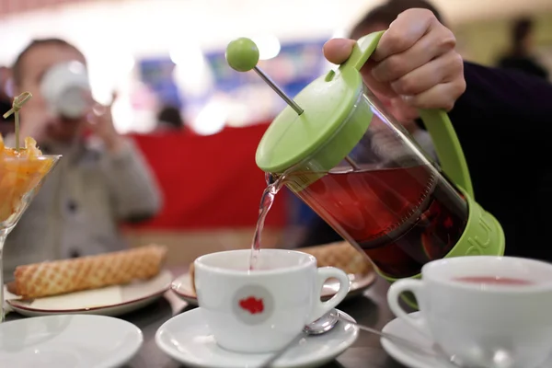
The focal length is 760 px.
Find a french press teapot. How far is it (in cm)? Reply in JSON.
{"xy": [373, 169], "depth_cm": 57.8}
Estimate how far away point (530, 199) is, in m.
0.901
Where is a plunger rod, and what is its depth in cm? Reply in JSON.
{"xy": [293, 105], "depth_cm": 54.8}
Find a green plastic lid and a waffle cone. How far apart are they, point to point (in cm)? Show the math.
Green plastic lid: pixel (320, 119), depth ≈ 52.6 cm
Waffle cone: pixel (87, 272), depth ≈ 68.5 cm
Gap in the image plane ≈ 23.6 cm
Depth gap = 68.5 − 52.6 = 15.9 cm
Total distance = √(gap in the image plane² + depth gap²) = √(23.6² + 15.9²) = 28.5 cm
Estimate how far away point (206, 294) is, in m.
0.511
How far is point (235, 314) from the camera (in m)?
0.501
